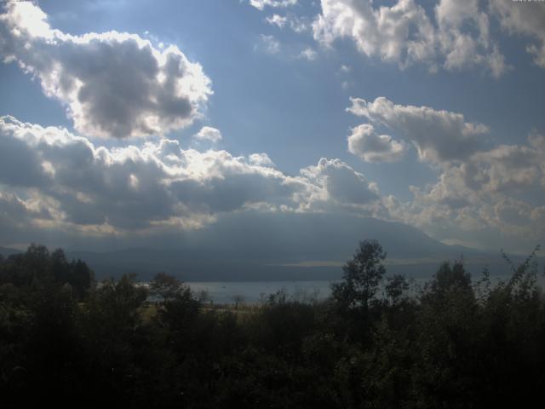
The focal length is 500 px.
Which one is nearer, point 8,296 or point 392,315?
point 8,296

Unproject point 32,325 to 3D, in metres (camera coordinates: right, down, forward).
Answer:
(-7.09, 3.59, 14.70)

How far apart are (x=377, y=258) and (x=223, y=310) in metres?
12.1

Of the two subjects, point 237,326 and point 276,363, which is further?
point 237,326

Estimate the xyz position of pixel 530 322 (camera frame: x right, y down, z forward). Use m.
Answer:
(6.19, 2.83, 11.92)

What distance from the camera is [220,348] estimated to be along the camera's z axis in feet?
76.3

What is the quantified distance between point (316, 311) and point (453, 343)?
1981 centimetres

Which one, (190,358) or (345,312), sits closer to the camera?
(190,358)

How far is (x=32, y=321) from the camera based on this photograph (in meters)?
14.9

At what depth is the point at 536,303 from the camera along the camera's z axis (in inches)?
507

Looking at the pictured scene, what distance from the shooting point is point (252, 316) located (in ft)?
109

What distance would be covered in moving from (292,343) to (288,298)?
14.0 metres

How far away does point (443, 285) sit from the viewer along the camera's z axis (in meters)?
19.8

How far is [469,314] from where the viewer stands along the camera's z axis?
39.2ft

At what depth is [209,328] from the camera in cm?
2530

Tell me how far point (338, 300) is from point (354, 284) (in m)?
1.84

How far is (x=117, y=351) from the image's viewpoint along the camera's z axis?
47.1 feet

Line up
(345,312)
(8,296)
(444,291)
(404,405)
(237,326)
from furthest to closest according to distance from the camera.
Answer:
(345,312) → (237,326) → (8,296) → (444,291) → (404,405)

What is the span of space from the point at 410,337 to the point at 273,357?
4.38 metres

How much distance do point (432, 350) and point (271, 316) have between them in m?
20.4

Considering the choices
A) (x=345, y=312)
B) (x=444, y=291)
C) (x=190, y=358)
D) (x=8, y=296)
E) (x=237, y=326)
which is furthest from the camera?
(x=345, y=312)

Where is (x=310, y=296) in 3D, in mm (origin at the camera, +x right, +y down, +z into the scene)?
(2991, 7292, 39188)

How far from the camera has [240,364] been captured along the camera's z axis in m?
15.5
